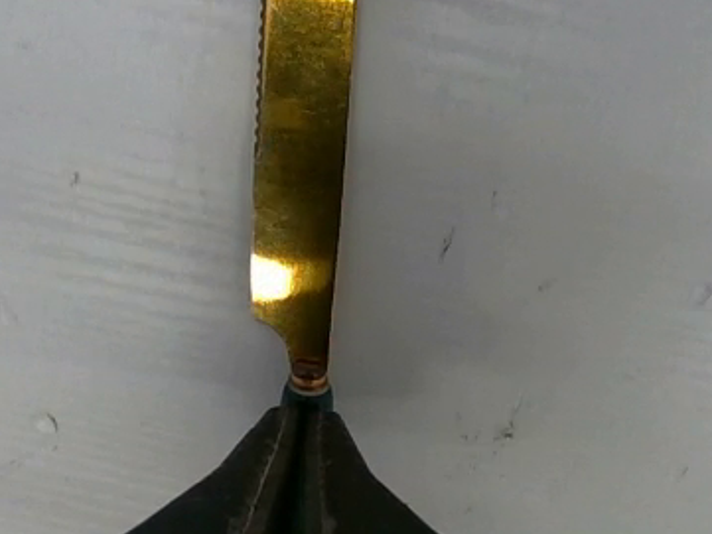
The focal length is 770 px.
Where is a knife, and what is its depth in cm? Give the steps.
Position in the image: (306, 111)
Opposite edges: (256, 114), (348, 121)
Size in the image = sqrt((348 - 256)^2 + (121 - 114)^2) = 92 px
Actual size: about 1.6 cm
Distance = focal length * actual size / size in the image = 770 * 1.6 / 92 = 13.4 cm
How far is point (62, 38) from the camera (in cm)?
12.6
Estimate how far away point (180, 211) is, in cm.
14.0
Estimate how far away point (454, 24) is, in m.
0.125
